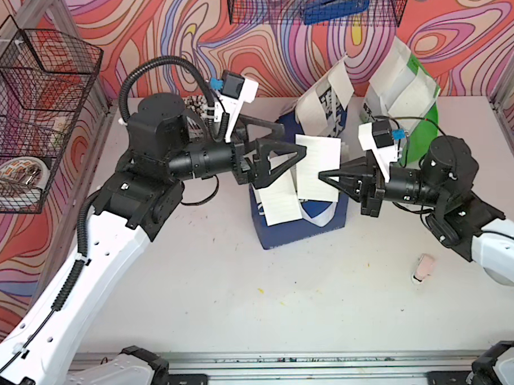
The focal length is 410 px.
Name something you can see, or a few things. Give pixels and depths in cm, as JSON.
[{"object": "blue stapler in basket", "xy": [347, 0], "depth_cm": 90.2}]
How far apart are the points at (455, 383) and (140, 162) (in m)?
0.689
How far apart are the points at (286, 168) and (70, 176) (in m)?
0.772
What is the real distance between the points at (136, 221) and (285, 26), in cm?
75.4
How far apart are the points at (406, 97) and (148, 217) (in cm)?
67.5
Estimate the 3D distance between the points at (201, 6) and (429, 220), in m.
0.745
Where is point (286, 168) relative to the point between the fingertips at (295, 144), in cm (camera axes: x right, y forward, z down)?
-1.3, -5.3, 3.2
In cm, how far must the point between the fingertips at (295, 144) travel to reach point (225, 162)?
11.0
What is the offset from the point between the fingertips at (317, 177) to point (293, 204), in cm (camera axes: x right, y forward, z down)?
-3.8, 12.2, 6.2
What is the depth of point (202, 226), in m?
0.976
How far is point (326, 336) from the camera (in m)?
0.821
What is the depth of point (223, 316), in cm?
84.9
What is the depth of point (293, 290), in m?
0.877
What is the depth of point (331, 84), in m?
0.958
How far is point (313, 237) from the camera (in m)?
0.946
